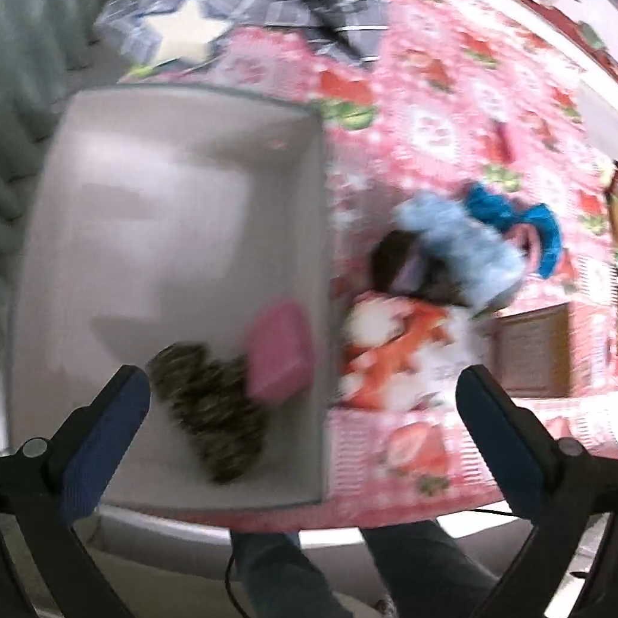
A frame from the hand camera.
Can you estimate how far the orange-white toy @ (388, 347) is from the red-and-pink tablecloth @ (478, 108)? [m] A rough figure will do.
About 0.41 meters
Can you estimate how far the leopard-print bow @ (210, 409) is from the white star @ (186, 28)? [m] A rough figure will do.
About 0.39 meters
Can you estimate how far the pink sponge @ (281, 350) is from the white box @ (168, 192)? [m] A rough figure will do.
About 0.18 meters
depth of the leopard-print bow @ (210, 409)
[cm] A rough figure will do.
About 24 centimeters
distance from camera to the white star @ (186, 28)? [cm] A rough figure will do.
About 34 centimeters
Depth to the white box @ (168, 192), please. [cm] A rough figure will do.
About 31 centimeters
